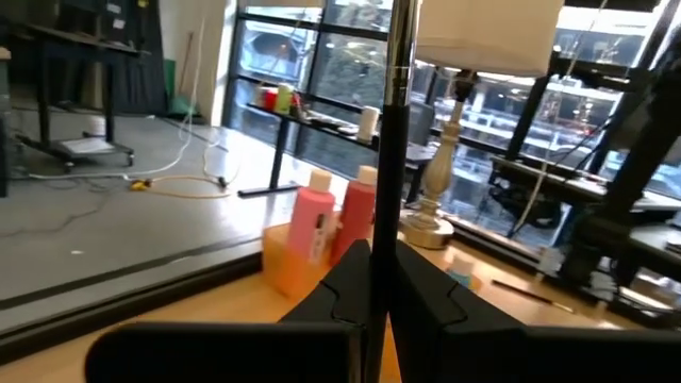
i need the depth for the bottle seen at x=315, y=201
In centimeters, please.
Roughly 40.4 centimeters.
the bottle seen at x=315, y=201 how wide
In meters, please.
0.045 meters, roughly.
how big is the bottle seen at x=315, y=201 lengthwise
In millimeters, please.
I make the bottle seen at x=315, y=201 about 109 millimeters.
